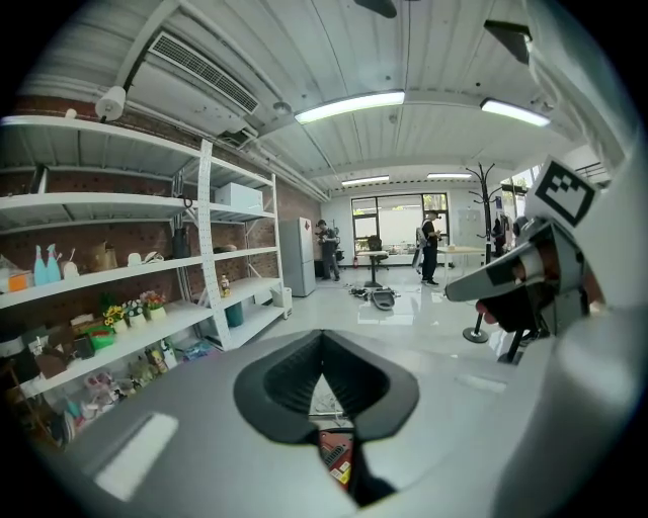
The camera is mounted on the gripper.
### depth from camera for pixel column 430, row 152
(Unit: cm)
226

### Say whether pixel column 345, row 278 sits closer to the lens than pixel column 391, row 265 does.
yes

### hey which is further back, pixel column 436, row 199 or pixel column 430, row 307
pixel column 436, row 199

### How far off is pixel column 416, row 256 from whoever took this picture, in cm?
264

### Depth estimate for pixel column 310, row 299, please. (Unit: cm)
244

